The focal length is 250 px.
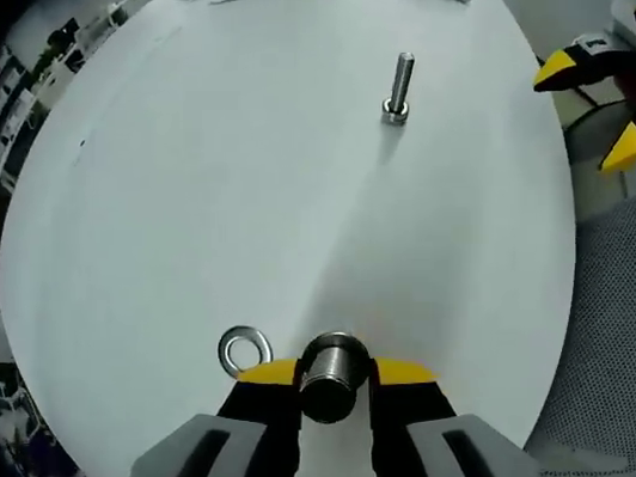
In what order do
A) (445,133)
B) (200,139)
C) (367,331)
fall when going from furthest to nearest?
1. (200,139)
2. (445,133)
3. (367,331)

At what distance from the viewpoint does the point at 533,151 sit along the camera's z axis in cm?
15.5

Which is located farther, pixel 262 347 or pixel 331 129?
pixel 331 129

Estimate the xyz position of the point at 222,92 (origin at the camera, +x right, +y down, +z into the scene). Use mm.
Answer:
(-92, -139, 200)

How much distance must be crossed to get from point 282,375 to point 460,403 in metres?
0.12

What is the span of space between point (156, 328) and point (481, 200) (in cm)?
25.3

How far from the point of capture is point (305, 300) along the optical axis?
0.15 metres

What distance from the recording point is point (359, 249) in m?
0.15

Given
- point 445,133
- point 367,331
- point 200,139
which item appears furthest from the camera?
point 200,139

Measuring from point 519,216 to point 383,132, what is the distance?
12.1cm

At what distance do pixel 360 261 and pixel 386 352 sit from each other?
0.187 feet

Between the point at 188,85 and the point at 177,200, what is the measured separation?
5.74 inches

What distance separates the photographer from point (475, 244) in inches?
5.64

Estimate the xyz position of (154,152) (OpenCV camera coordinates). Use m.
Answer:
(-0.154, -0.082, 0.192)

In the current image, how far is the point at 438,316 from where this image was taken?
0.14m

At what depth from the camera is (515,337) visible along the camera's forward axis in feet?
0.41

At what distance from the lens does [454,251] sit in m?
0.14

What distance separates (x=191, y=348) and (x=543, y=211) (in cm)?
28.5

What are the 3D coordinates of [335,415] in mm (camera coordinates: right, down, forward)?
(5, 59, 70)

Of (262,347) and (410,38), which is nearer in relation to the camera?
(262,347)

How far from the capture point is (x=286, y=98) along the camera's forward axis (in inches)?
7.38

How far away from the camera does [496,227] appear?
144 mm

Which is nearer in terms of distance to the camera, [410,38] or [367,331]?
[367,331]
